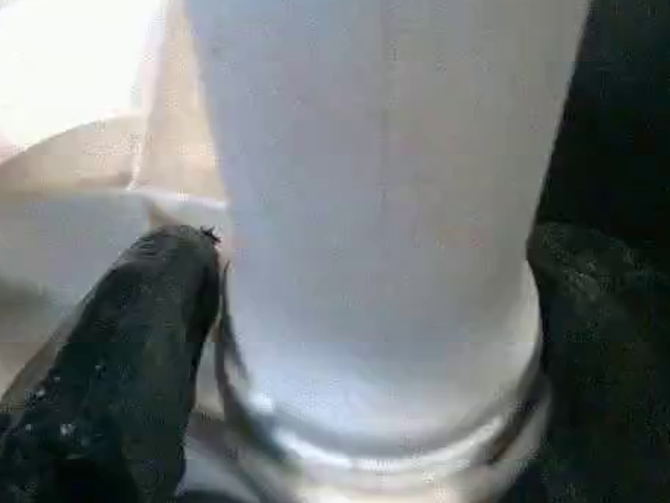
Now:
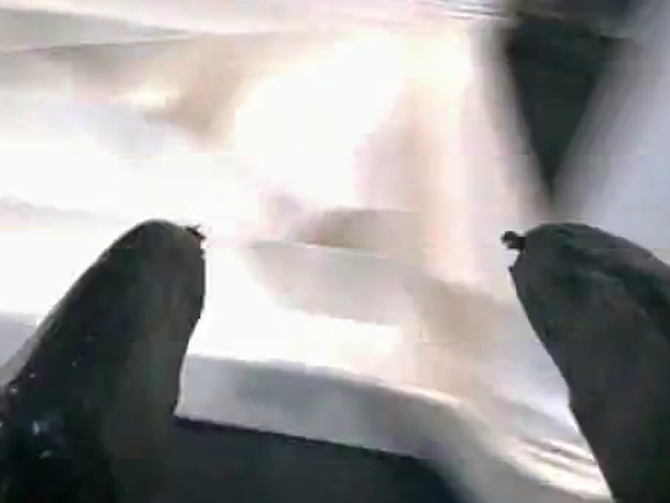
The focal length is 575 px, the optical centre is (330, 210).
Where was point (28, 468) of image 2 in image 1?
on the gripper
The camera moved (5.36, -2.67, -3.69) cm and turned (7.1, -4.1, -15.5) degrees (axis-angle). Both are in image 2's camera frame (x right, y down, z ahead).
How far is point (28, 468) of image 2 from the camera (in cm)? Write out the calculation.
Match in image 1: it moves with the camera, so can't triangulate
Depth ≈ 5.6 cm
